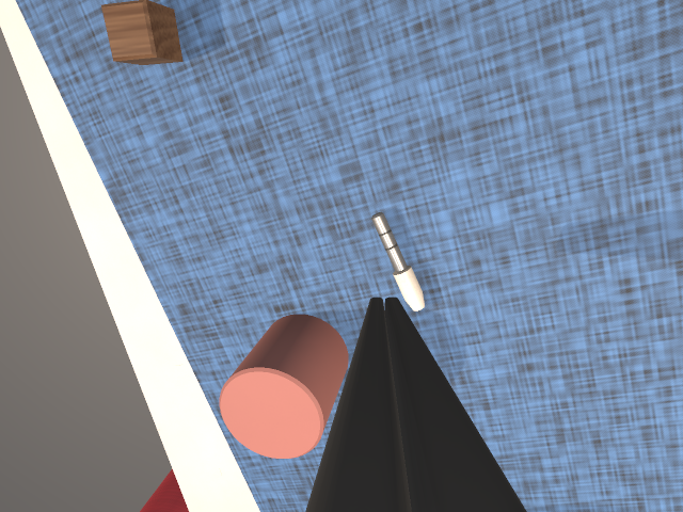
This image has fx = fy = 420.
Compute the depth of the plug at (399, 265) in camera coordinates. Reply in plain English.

From the viewpoint of this photo, the plug at (399, 265) is 19.7cm away.

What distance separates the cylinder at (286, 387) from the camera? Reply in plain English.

The image puts the cylinder at (286, 387) at a depth of 18.0cm.

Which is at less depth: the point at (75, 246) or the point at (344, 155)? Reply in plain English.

The point at (75, 246) and the point at (344, 155) differ in depth, and the closer of them is the point at (344, 155).

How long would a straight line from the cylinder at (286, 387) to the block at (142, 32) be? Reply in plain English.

The direct distance between the cylinder at (286, 387) and the block at (142, 32) works out to 15.9cm.

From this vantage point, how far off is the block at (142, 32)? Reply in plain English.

From the lens, the block at (142, 32) is about 17.6cm away.

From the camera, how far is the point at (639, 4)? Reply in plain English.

Relative to the camera, the point at (639, 4) sits at a depth of 15.0cm.

